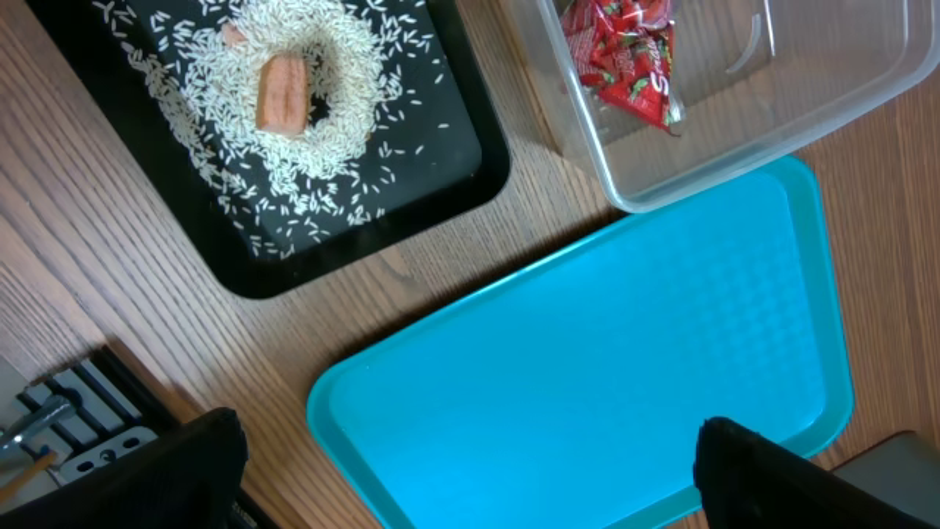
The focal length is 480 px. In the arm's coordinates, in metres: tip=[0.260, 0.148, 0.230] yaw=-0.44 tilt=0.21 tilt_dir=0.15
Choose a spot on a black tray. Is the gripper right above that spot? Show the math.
Black tray: at (435, 197)
Spot straight below the gripper: (409, 198)
Gap right in the image ≈ 0.017 m
Gap up in the image ≈ 0.000 m
Image right, in the arm's axes = (cos(yaw), sin(yaw)) = (cos(-0.44), sin(-0.44)) = (0.905, -0.426)
Image up, in the arm's axes = (-sin(yaw), cos(yaw)) = (0.426, 0.905)
Move = gap right * image right + gap up * image up = 0.017 * (0.905, -0.426) + 0.000 * (0.426, 0.905) = (0.015, -0.007) m
Goal = tip + move = (0.260, 0.148) + (0.015, -0.007) = (0.275, 0.141) m
Distance to move = sqrt(0.015^2 + (-0.007)^2) = 0.017 m
Lined up (within 0.02 m)? 0.017 < 0.02, so yes
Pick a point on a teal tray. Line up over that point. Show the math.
Teal tray: at (510, 419)
Spot straight below the gripper: (409, 198)
Gap right in the image ≈ 0.076 m
Gap up in the image ≈ -0.184 m
Image right, in the arm's axes = (cos(yaw), sin(yaw)) = (cos(-0.44), sin(-0.44)) = (0.905, -0.426)
Image up, in the arm's axes = (-sin(yaw), cos(yaw)) = (0.426, 0.905)
Move = gap right * image right + gap up * image up = 0.076 * (0.905, -0.426) + (-0.184) * (0.426, 0.905) = (-0.010, -0.199) m
Goal = tip + move = (0.260, 0.148) + (-0.010, -0.199) = (0.250, -0.051) m
Distance to move = sqrt((-0.010)^2 + (-0.199)^2) = 0.199 m
Lined up before the move (within 0.02 m)? 0.199 >= 0.02, so no
